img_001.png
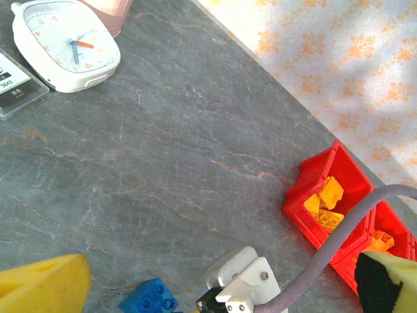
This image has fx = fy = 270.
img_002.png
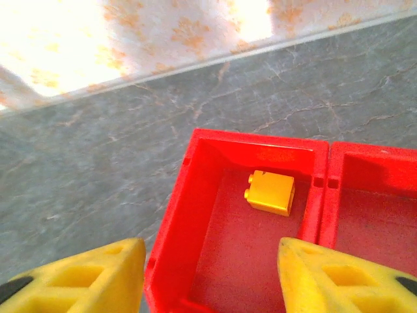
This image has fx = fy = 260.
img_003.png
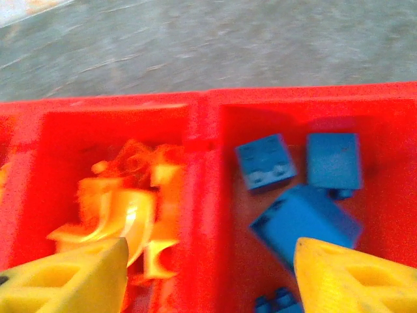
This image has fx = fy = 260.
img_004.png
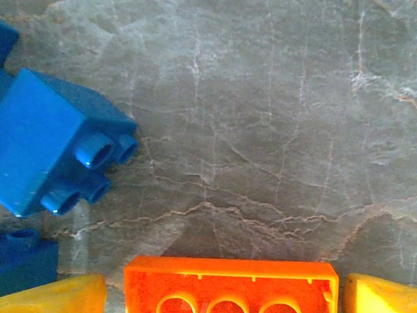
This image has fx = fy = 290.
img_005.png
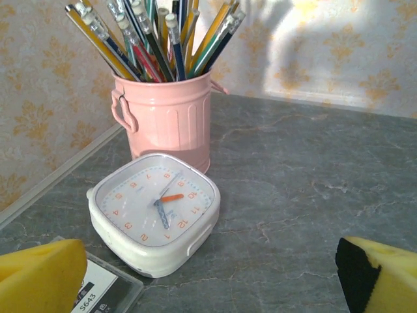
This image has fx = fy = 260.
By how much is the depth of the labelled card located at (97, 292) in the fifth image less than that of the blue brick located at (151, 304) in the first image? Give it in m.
0.060
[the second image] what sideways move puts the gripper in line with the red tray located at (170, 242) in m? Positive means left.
0.034
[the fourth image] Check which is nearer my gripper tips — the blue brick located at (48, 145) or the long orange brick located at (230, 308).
long orange brick
